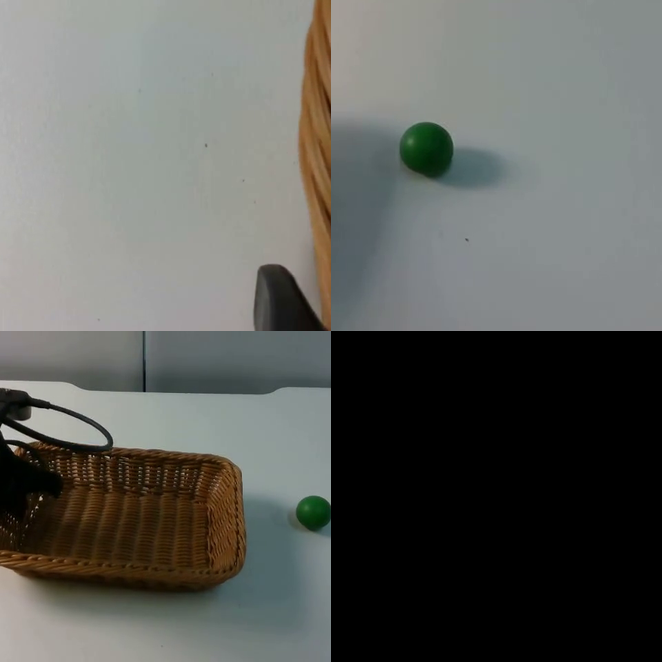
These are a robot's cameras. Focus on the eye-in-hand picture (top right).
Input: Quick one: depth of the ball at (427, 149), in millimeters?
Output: About 476 mm from the camera.
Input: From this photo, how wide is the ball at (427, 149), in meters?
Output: Looks like 0.044 m.
